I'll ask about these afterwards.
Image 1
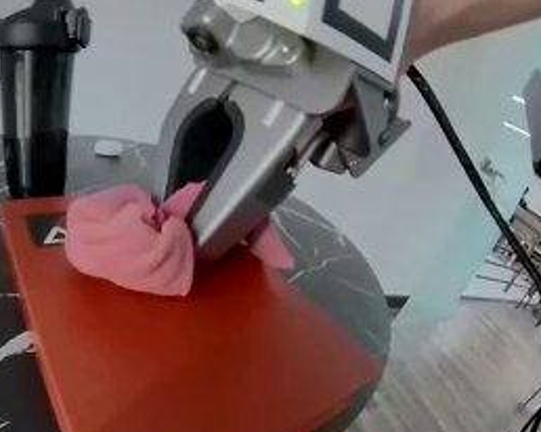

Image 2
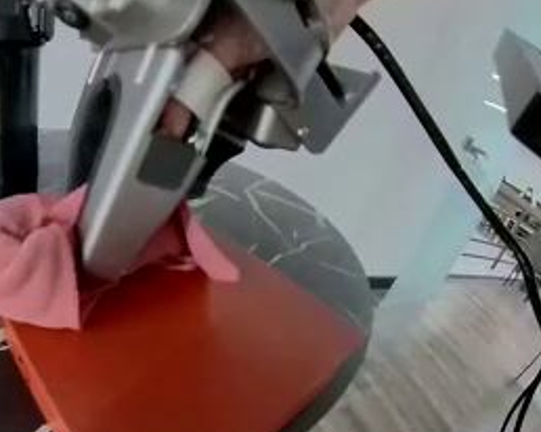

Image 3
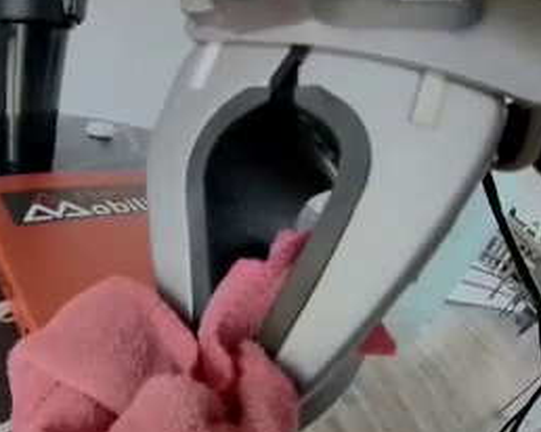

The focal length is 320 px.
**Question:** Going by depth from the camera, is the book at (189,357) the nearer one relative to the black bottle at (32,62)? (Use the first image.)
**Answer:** yes

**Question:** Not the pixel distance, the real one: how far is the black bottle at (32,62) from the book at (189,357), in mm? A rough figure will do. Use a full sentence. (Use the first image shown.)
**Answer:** The distance from the black bottle at (32,62) to the book at (189,357) is 309 mm.

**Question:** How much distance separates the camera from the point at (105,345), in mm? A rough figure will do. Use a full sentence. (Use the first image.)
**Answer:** The estimated depth of the point at (105,345) from the camera is 112 mm.

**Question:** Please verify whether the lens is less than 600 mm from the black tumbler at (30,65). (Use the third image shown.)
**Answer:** yes

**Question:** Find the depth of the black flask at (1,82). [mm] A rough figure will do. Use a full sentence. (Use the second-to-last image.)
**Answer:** The estimated depth of the black flask at (1,82) from the camera is 239 mm.

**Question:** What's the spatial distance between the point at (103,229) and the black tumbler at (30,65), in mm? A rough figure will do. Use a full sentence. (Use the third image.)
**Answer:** distance from the point at (103,229) to the black tumbler at (30,65) is roughly 216 mm

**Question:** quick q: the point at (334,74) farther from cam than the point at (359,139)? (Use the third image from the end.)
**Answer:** no

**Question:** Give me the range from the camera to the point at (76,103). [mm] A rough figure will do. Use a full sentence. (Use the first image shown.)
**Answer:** The range from the camera to the point at (76,103) is 812 mm.

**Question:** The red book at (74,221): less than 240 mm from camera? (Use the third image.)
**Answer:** yes

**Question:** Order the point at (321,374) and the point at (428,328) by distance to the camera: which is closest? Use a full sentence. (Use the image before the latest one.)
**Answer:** Out of the point at (321,374) and the point at (428,328), closest to the camera is the point at (321,374).

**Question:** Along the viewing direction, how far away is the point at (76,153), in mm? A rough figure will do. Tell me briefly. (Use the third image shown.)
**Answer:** The camera depth at the point at (76,153) is 411 mm.

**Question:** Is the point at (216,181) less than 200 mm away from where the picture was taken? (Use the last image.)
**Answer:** yes

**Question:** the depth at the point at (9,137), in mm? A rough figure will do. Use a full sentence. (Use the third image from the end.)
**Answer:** The point at (9,137) has a depth from the camera of 270 mm.

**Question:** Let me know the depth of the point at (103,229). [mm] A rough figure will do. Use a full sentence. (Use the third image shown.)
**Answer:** In camera coordinates, the point at (103,229) has a depth of 182 mm.

